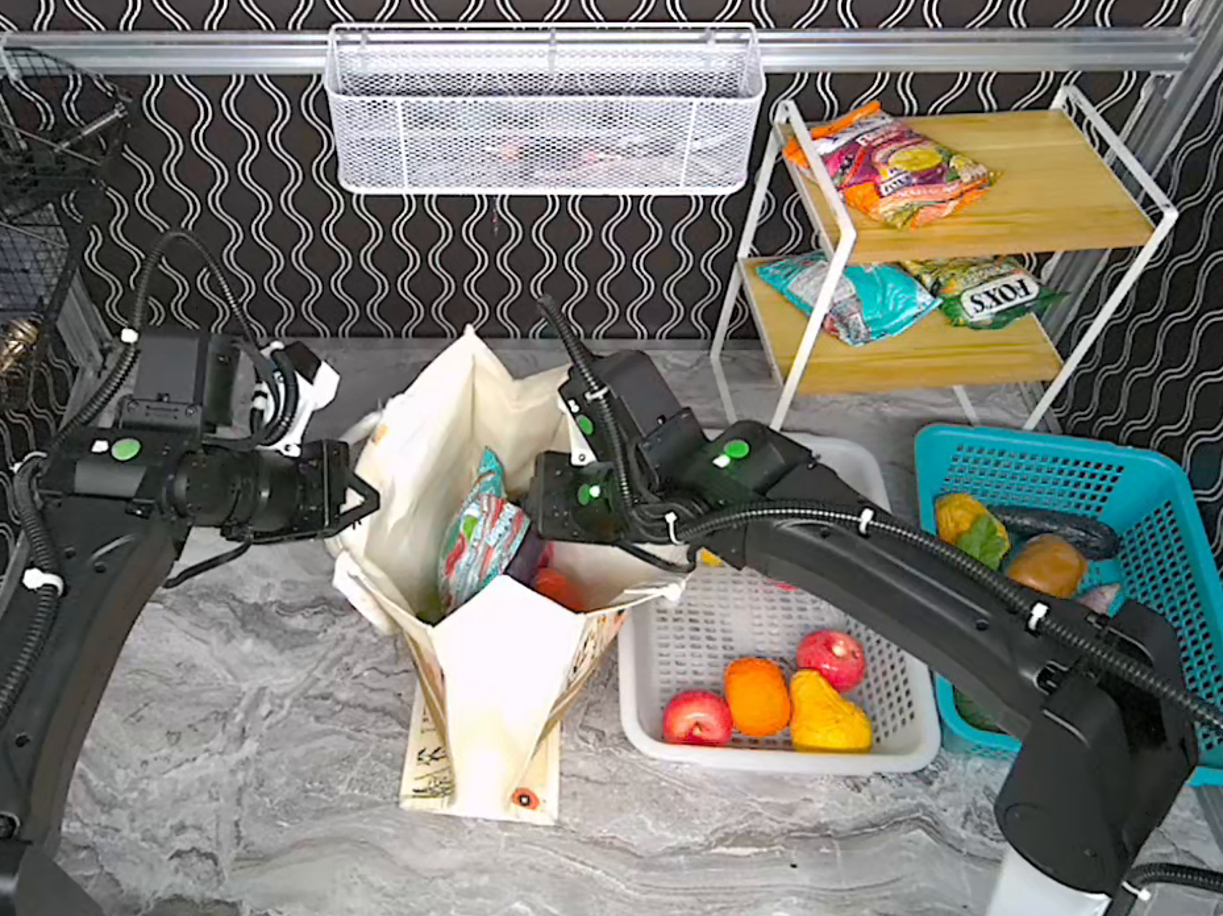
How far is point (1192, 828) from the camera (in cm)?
86.3
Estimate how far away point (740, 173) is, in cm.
93.6
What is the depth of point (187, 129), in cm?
104.9
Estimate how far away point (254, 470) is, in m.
0.662
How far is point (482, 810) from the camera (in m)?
0.862
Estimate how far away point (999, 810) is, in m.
0.512
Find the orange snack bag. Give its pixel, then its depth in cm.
(884, 167), 85.5 cm
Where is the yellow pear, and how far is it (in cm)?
(823, 719), 86.0 cm
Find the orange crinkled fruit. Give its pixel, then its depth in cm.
(758, 687), 88.2 cm
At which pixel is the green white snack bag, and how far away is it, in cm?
(972, 290), 101.3 cm
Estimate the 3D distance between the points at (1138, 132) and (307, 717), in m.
1.020
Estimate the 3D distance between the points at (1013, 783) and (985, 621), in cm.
8.1
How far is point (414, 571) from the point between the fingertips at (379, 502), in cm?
15.0
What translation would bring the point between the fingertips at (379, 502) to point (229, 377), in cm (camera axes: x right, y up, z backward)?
-8.0, 9.0, 13.8
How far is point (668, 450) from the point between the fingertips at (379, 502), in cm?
25.6
